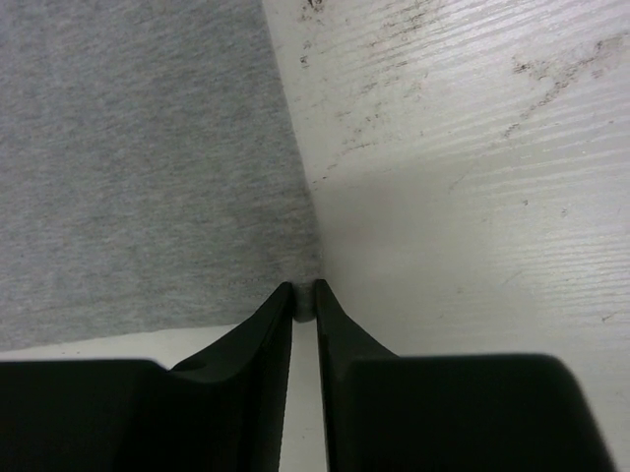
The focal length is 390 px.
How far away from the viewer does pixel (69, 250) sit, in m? 0.18 metres.
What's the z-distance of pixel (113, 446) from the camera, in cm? 3 centimetres.
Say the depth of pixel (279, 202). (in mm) 146 millimetres.
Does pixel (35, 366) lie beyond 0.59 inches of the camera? Yes.
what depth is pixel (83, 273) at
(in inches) 7 inches.
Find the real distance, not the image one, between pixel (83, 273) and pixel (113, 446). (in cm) 18 centimetres.
